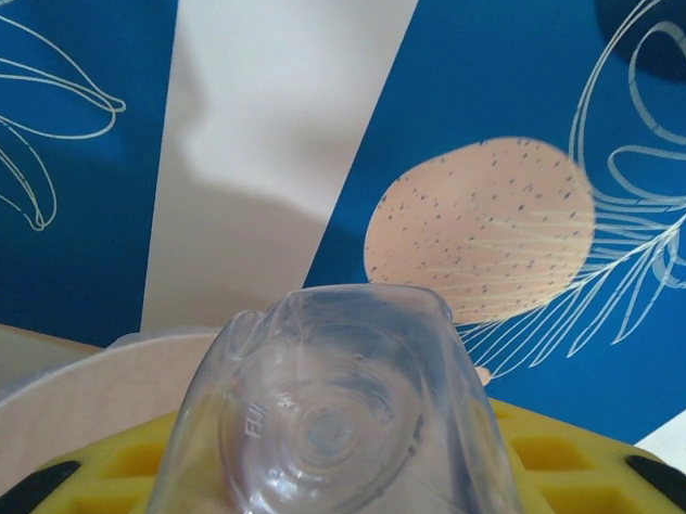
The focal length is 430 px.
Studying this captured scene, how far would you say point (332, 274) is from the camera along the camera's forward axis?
13.40 inches

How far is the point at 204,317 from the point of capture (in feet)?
1.214

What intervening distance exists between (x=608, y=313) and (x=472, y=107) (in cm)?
22.5

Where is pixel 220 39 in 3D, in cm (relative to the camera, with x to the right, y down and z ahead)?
(-7.0, -12.4, 24.2)

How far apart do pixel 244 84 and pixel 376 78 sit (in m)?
0.079

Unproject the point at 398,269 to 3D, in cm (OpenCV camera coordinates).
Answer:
(4.4, 1.0, 33.6)

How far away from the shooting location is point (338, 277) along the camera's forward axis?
1.121 ft

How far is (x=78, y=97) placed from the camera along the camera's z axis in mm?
262

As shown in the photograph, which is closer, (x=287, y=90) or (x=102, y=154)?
(x=287, y=90)

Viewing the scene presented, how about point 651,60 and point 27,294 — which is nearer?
point 651,60

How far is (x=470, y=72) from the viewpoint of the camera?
0.250m

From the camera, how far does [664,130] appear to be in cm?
26.7

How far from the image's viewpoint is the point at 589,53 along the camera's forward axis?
0.797 feet

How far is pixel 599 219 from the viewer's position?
1.003ft

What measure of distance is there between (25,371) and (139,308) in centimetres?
16.5

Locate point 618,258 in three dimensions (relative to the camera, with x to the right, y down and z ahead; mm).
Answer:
(212, 1, 325)

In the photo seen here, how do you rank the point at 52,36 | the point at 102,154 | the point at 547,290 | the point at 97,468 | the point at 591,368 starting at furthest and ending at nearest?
the point at 591,368 > the point at 547,290 > the point at 102,154 > the point at 52,36 > the point at 97,468

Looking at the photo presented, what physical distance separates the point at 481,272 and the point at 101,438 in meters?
0.279

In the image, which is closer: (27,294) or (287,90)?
(287,90)

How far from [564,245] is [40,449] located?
0.349m

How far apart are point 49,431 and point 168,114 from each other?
7.39 inches

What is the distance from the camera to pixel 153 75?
25.4 centimetres

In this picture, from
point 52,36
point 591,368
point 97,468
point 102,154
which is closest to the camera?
point 97,468
